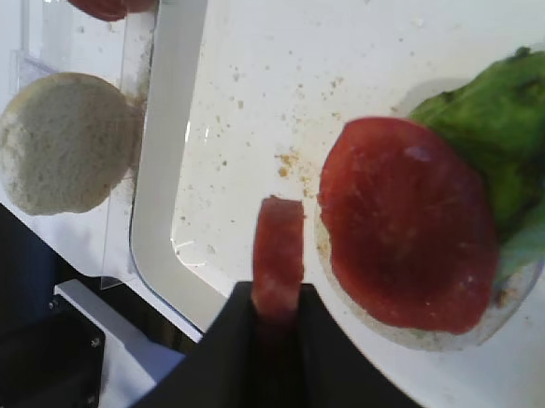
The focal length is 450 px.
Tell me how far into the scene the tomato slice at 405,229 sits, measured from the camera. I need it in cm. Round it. The depth of the tomato slice at 405,229 is 16 centimeters.
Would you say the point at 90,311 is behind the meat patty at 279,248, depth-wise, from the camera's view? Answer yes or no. yes
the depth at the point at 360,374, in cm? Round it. The point at 360,374 has a depth from the camera of 8 centimeters.
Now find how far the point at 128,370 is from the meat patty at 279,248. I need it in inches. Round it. Measured point to point, the meat patty at 279,248 and the point at 128,370 are 15 inches apart.
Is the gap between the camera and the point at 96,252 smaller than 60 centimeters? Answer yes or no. yes
